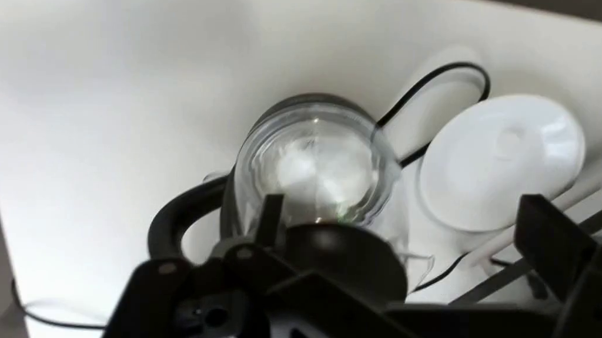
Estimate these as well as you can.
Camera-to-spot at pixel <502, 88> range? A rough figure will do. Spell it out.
forty-two centimetres
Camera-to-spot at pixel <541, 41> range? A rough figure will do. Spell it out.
thirty-nine centimetres
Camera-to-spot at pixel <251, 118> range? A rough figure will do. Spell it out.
forty-four centimetres
